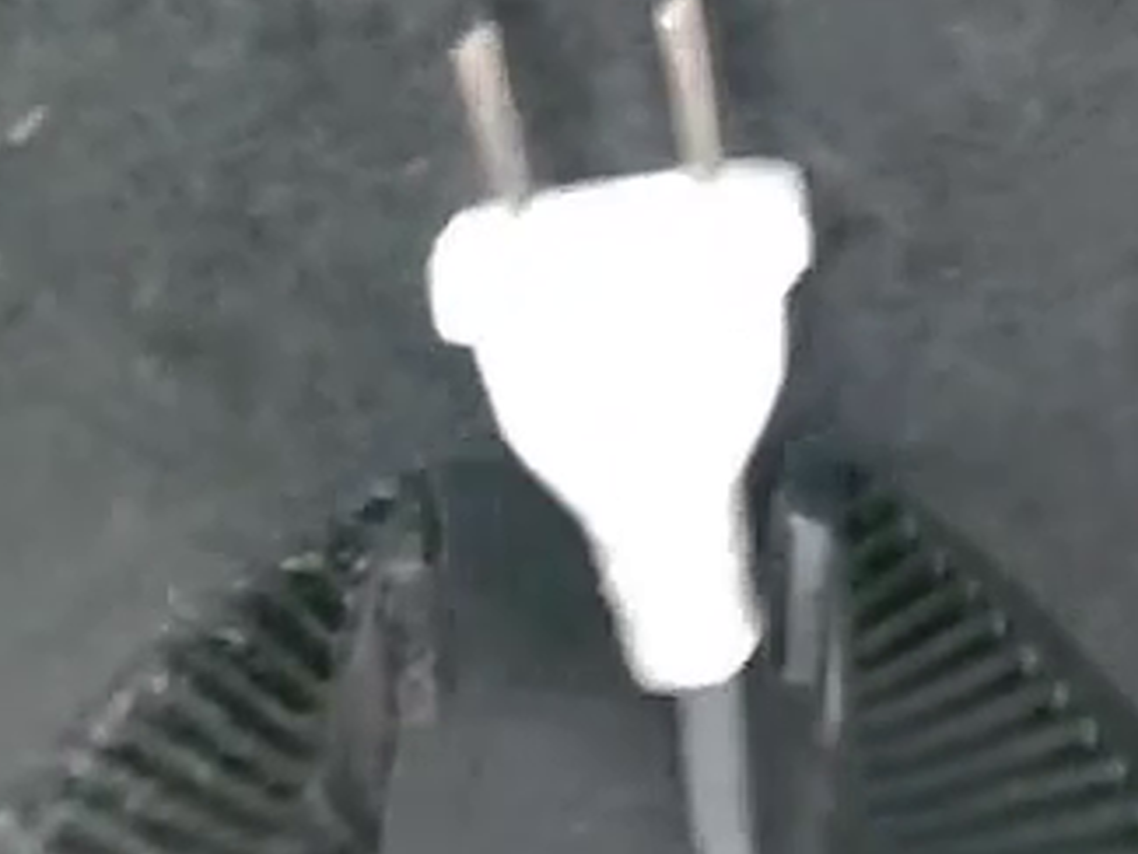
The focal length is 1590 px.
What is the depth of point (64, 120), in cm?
10.7
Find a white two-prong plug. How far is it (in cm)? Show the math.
Pixel: (621, 302)
Endpoints: (430, 308), (785, 353)
Size in the image = √((785 - 430)² + (353 - 308)²) = 358 px
Actual size ≈ 2.5 cm
Depth = focal length × actual size / size in the image = 1590 × 2.5 / 358 = 11.1 cm
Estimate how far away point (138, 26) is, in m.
0.104
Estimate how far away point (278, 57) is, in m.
0.105
